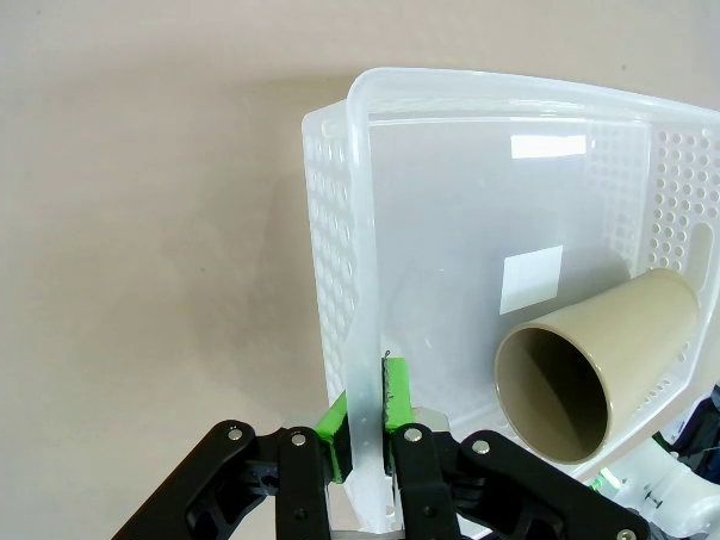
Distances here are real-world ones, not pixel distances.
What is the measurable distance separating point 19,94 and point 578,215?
30.9 cm

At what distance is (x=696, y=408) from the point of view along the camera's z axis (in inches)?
62.41

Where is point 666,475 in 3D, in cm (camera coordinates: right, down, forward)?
(51.2, 34.2, 53.3)

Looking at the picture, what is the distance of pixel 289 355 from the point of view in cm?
21.7

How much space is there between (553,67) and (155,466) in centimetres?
32.5

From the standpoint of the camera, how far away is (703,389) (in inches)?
18.19

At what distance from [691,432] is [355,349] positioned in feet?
7.794

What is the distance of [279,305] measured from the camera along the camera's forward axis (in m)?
0.207

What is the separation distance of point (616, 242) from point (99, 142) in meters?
0.315

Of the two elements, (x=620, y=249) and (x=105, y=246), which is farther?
(x=620, y=249)

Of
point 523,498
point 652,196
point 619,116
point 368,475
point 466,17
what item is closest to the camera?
point 523,498

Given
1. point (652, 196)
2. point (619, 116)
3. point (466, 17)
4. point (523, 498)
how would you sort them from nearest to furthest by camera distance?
point (523, 498), point (466, 17), point (619, 116), point (652, 196)

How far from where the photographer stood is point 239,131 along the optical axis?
0.175m

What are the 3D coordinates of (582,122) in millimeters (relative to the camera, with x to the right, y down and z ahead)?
(135, -90, 228)

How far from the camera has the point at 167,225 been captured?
17.7cm

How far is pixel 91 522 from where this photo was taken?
0.206m

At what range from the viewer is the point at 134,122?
158 millimetres

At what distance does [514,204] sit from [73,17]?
23.9 cm

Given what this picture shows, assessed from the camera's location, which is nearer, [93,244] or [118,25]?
[118,25]

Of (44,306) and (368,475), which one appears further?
(44,306)

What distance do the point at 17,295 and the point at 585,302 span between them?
0.301m

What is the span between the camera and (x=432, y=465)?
94 millimetres

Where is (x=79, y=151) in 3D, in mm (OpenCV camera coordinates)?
(-120, -50, 153)
